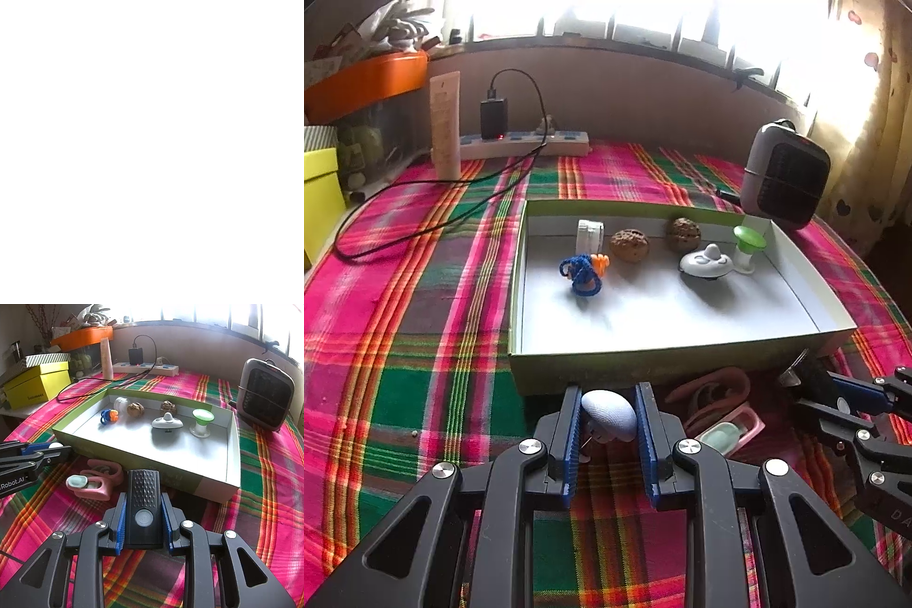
- What's the camera's distance to pixel x=123, y=557?
[1] 10.2 cm
[2] 17.6 cm
- [1]
- The mint bottle @ x=93, y=485 and the shallow green box @ x=233, y=453: which one is nearer to the camera?
[1] the mint bottle
[2] the shallow green box
- [1]
- depth of the round button @ x=144, y=517
[1] 4.8 cm
[2] 2.4 cm
[3] 9.6 cm
[4] 19.2 cm
- [3]
- Estimate the distance between the camera and pixel x=102, y=428.
[1] 45.9 cm
[2] 95.2 cm
[3] 22.2 cm
[4] 10.7 cm
- [3]
- Pixel x=216, y=467: less than 9 cm from camera?
[1] Yes
[2] No
- [2]
- Tell me the distance from the viewpoint to pixel x=195, y=403.
[1] 13.1 cm
[2] 7.9 cm
[3] 21.8 cm
- [3]
- What's the range from the camera to pixel x=212, y=454?
[1] 18.2 cm
[2] 37.9 cm
- [1]
- Work out how far pixel x=205, y=485 is from the camera's viewpoint.
[1] 8.5 cm
[2] 12.3 cm
- [2]
